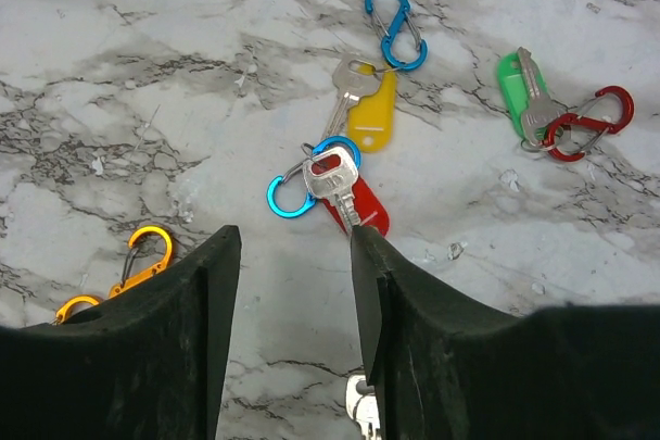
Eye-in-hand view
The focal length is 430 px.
(1) Is the blue clip at (389, 35) located at the right of the gripper, in this picture? Return a boolean.
Solution: True
(2) Distance between end-effector fingertips and the yellow key at (369, 127)? Answer in millimetres. Roughly is fine. Number only.
Solution: 86
(3) Please say distance from gripper finger tip until the red clip at (603, 127). Answer in millimetres. Roughly is fine. Number only.
Solution: 167
